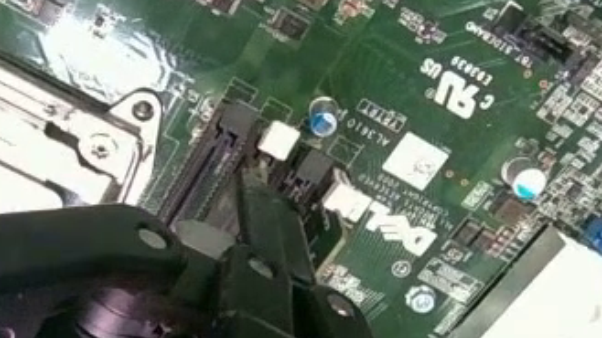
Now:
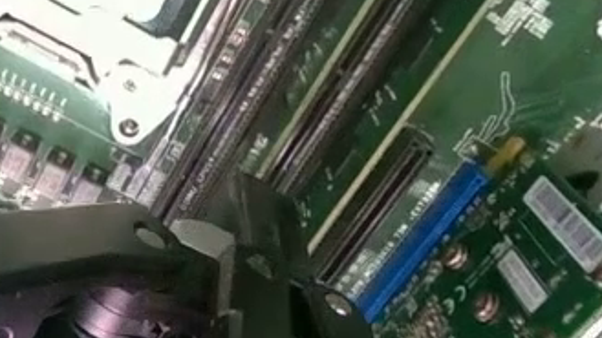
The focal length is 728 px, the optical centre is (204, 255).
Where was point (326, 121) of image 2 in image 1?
out of view
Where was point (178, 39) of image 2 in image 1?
hidden
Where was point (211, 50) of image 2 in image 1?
hidden
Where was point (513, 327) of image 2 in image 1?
out of view
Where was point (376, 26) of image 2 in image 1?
hidden
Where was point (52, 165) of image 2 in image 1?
out of view
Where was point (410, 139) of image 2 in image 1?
out of view
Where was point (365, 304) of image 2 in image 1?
out of view
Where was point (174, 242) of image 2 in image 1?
on the gripper
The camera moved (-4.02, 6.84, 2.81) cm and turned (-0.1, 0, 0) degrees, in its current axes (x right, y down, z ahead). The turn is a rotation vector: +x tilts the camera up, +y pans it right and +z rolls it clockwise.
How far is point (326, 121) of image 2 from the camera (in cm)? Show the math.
In image 1: out of view, so can't triangulate
Depth ≈ 18.9 cm
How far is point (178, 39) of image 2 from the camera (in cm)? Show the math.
In image 1: hidden, so can't triangulate
Depth ≈ 17.8 cm
